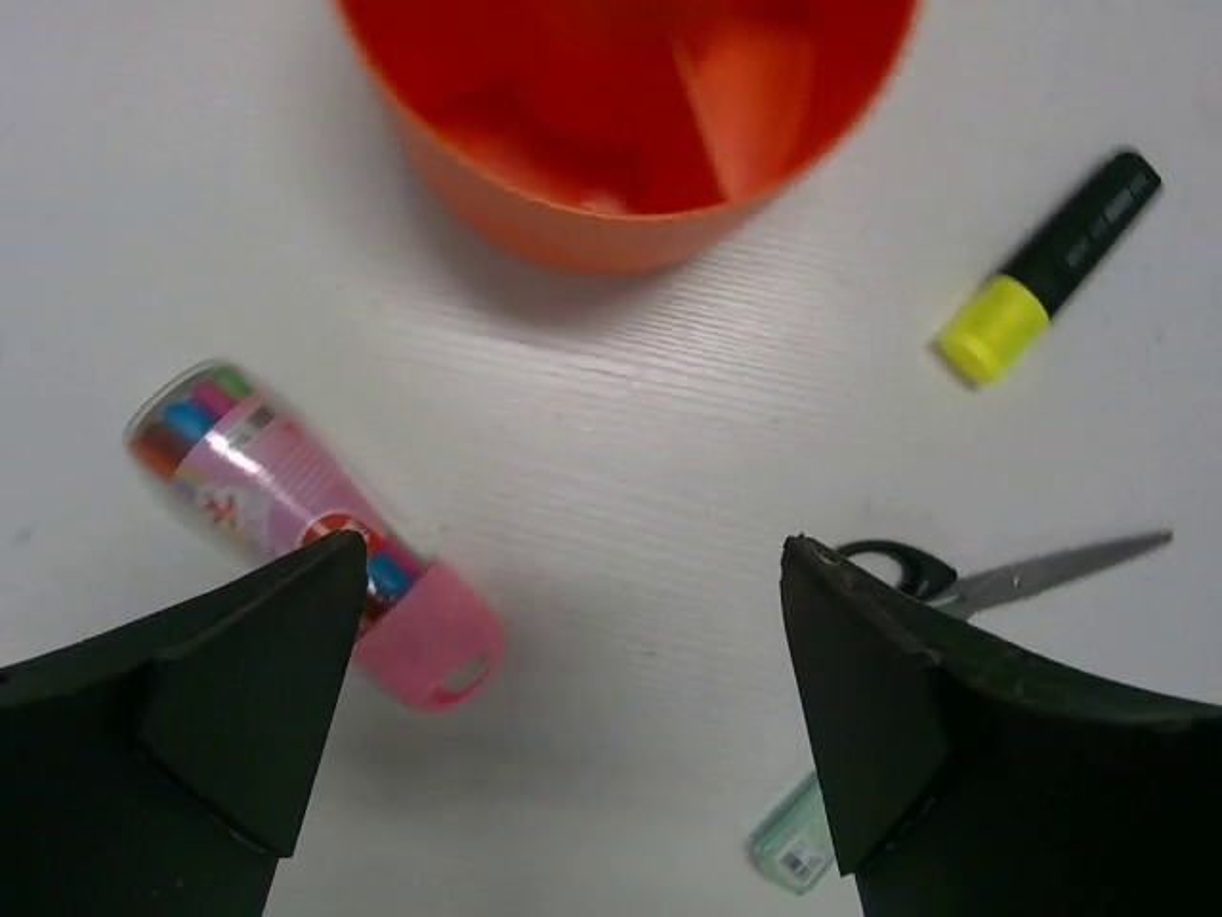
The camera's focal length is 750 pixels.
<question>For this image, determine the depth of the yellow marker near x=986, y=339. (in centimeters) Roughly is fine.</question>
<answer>approx. 27 centimeters</answer>
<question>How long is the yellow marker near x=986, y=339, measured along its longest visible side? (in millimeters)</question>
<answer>approx. 107 millimeters</answer>
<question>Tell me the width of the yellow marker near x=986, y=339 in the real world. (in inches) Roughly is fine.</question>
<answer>approx. 1 inch</answer>
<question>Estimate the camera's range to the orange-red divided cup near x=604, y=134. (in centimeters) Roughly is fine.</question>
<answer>approx. 24 centimeters</answer>
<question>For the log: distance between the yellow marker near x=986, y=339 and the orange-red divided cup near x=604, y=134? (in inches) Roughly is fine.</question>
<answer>approx. 6 inches</answer>
